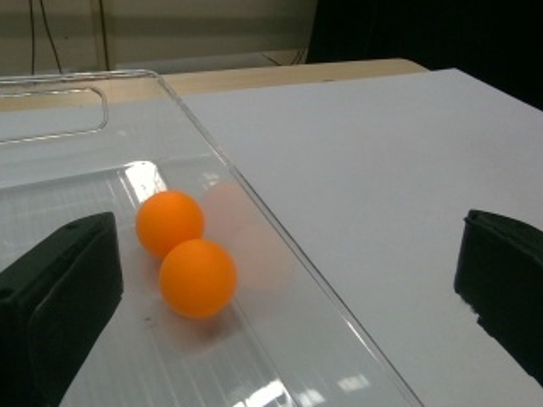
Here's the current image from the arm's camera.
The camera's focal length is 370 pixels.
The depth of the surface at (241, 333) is 0.201 m.
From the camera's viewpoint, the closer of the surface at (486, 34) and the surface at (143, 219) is the surface at (143, 219).
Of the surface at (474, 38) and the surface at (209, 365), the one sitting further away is the surface at (474, 38).
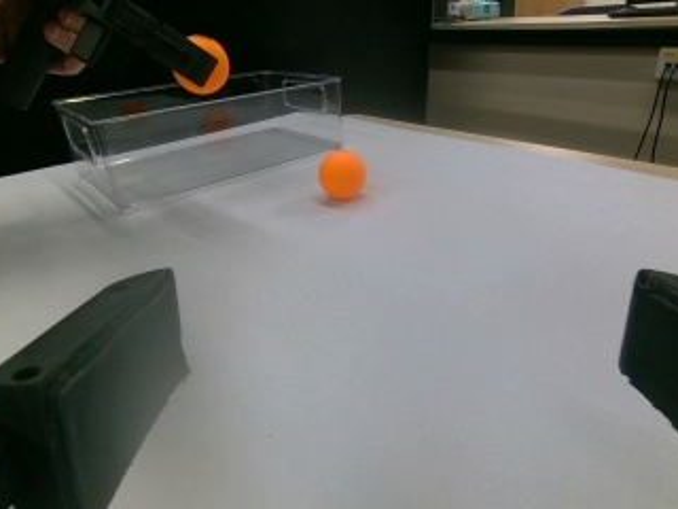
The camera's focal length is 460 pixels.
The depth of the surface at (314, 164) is 0.484 m.
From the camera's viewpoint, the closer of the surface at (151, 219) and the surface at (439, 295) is the surface at (439, 295).
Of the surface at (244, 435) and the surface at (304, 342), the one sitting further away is the surface at (304, 342).
